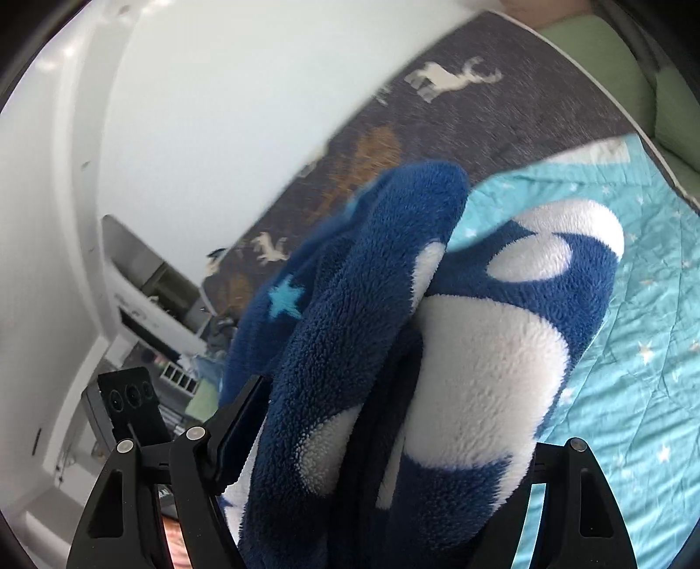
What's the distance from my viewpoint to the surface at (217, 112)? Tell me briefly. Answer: Somewhere near 0.855 m.
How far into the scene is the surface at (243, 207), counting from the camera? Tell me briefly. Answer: Approximately 1.187 m.
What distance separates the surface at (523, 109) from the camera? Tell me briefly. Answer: It's 0.393 m away.
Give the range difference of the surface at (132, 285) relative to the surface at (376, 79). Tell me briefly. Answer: The surface at (132, 285) is 1.670 m farther back.
